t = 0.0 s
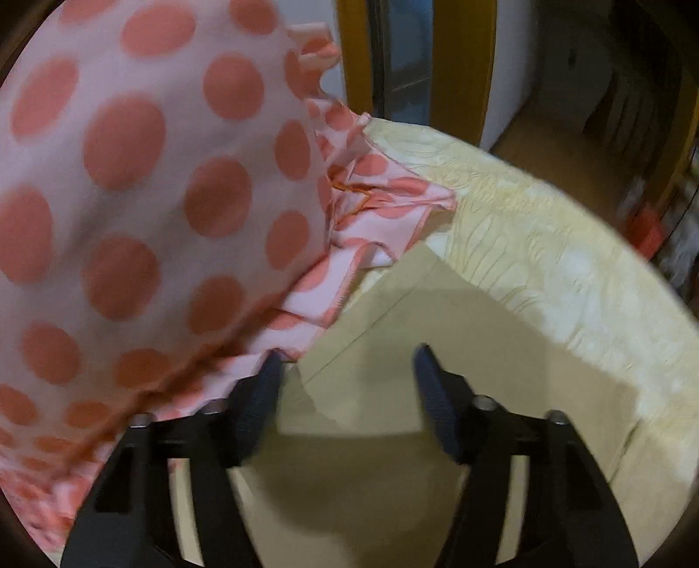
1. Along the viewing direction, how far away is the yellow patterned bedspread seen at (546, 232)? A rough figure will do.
15 centimetres
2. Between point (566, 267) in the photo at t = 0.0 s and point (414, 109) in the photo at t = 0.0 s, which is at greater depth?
Point (414, 109) in the photo at t = 0.0 s
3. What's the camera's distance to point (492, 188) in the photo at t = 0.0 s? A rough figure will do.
17 centimetres
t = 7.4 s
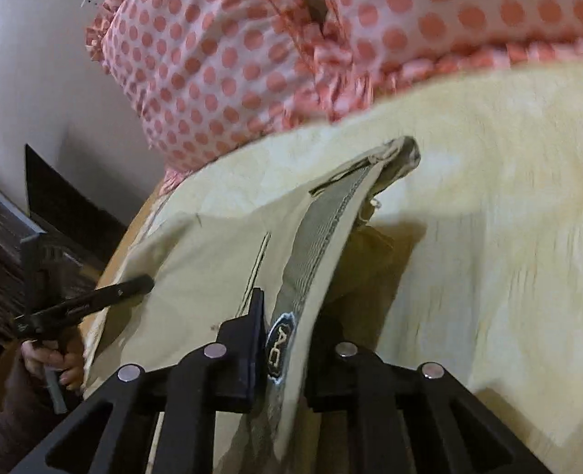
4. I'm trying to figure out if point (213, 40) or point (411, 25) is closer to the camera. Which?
Point (411, 25)
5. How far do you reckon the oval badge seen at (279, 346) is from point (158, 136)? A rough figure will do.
51 centimetres
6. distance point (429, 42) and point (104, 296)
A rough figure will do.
40 centimetres
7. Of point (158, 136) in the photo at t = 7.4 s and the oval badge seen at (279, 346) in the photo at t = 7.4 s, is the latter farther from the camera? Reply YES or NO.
NO
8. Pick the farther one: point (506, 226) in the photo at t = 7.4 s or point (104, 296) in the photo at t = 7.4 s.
Point (104, 296) in the photo at t = 7.4 s
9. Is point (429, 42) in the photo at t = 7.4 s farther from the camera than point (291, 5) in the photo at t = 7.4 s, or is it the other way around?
Point (291, 5) in the photo at t = 7.4 s
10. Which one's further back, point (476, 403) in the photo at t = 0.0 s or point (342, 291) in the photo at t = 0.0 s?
Point (342, 291) in the photo at t = 0.0 s
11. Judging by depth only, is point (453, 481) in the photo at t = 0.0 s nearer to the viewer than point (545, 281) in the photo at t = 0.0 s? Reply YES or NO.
YES
